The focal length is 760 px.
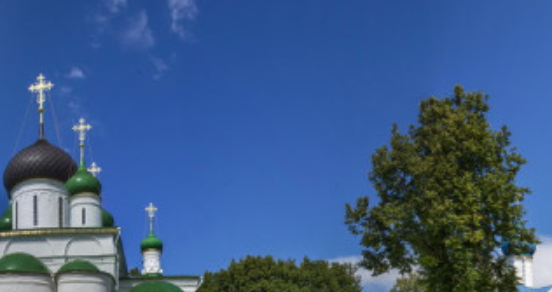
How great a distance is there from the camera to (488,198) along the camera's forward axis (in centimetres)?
3042

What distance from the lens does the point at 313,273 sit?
172 feet

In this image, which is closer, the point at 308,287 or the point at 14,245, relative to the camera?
the point at 14,245

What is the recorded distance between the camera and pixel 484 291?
31.2 meters

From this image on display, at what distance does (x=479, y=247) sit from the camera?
31.0 m

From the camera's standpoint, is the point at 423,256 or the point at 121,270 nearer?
the point at 423,256

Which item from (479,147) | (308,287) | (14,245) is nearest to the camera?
(479,147)

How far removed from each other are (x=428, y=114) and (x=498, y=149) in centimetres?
336

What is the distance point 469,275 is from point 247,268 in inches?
977

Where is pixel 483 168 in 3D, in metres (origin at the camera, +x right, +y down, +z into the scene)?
(8.85, 0.95, 31.85)

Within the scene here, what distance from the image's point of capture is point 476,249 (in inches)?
1215

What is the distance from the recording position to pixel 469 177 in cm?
3061

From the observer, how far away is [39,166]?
140 ft

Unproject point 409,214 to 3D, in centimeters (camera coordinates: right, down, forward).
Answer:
(564, 287, 3167)

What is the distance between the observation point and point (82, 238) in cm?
3976

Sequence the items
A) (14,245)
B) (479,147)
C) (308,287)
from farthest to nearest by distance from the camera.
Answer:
(308,287) → (14,245) → (479,147)

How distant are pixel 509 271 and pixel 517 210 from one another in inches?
123

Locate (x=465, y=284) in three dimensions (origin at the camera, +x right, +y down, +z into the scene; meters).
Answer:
(7.63, 5.56, 29.83)

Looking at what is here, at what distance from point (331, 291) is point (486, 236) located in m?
22.5

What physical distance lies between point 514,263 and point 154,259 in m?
24.2

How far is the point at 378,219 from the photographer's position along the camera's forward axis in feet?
108

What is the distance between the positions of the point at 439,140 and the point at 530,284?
76.0ft
